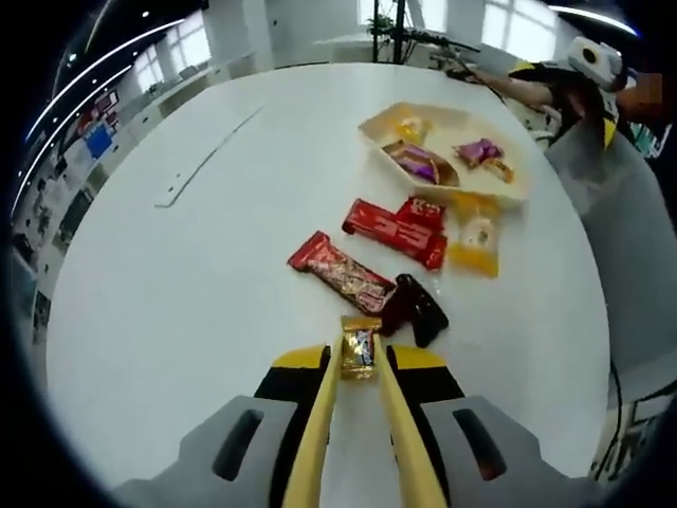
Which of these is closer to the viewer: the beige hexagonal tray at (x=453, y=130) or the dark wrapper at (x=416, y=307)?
The dark wrapper is nearer the lens.
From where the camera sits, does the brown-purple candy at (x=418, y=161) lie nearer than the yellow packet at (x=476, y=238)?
no
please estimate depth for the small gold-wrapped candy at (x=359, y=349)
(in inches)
Maybe 4.9in.
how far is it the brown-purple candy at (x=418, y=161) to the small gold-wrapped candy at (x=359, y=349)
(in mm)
Just about 179mm.
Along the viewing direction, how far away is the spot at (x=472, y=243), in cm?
Maybe 15.9cm.
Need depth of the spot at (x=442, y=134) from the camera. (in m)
0.271m.
